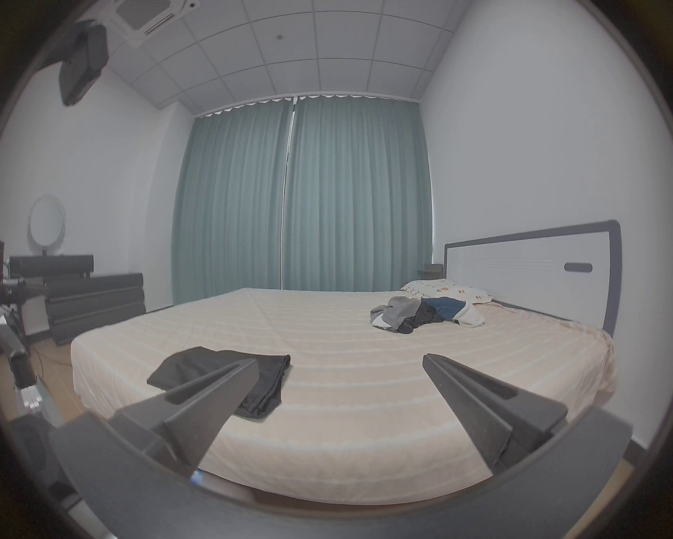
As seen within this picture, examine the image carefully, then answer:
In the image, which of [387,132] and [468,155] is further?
[387,132]

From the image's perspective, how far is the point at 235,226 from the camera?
1904 millimetres

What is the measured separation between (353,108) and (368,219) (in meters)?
1.516

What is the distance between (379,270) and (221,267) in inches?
71.80

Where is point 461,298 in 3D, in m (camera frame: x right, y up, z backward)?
(0.786, -0.180, -0.990)

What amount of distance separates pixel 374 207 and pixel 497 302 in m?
1.455

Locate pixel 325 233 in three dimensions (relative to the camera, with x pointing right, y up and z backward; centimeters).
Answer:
(-11.3, 38.4, -191.4)

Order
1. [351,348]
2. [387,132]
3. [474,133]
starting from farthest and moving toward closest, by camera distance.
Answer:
[387,132] → [474,133] → [351,348]

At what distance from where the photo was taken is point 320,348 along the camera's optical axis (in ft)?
1.750

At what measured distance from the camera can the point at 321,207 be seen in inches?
74.87

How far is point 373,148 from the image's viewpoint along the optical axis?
1.864 m

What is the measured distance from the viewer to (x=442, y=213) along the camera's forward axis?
169.4 centimetres

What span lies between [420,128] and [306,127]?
146.2 cm

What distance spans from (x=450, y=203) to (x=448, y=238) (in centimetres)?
34.2

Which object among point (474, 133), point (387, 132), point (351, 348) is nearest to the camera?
point (351, 348)

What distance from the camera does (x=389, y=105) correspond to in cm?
183.4

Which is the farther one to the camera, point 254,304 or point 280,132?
point 280,132

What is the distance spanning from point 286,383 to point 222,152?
2699 mm

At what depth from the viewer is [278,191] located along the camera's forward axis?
189.0cm

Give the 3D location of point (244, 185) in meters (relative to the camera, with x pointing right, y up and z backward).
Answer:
(-1.077, 1.000, -1.886)

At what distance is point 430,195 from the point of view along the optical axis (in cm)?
188.2

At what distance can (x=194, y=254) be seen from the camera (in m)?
1.910
